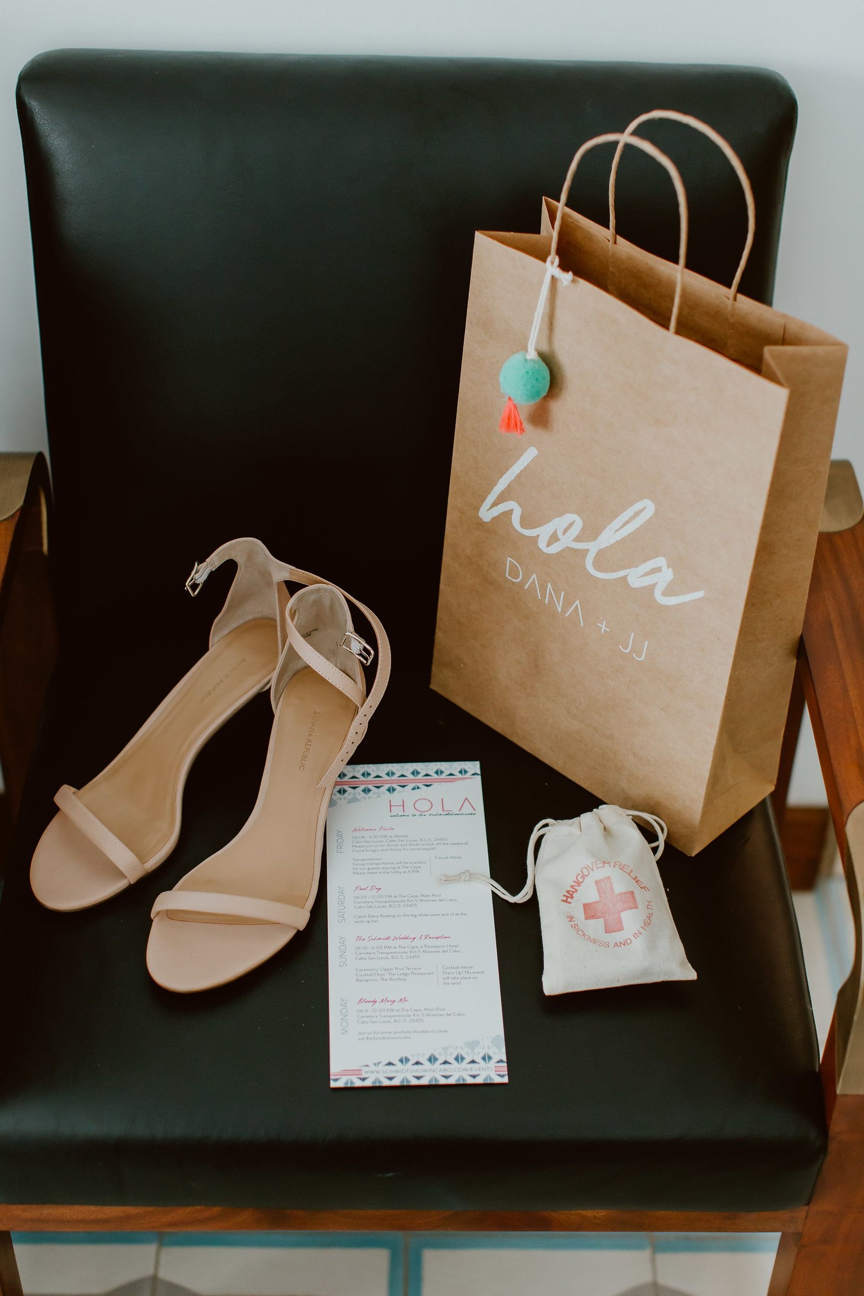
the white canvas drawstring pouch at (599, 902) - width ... 7.0 cm.
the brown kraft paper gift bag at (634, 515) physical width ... 20.1 cm.
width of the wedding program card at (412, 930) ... 9.1 cm.
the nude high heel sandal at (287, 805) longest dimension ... 24.1 cm.
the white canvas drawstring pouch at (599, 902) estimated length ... 10.1 cm.
